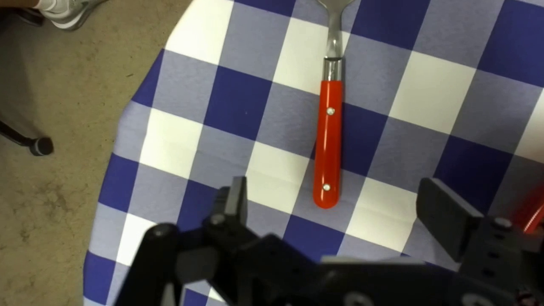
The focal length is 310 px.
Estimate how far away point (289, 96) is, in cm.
21.5
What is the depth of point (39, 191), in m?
1.112
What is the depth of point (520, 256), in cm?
10.1
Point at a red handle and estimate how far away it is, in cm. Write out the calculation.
Pixel: (329, 117)
Edge pixels: (325, 208), (329, 81)
Size in the image = √((329 - 325)² + (208 - 81)²) = 127 px
Real size ≈ 8.4 cm
Distance = focal length × real size / size in the image = 310 × 8.4 / 127 = 20.5 cm
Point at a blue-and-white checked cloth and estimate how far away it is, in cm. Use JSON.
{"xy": [444, 104], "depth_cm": 20.0}
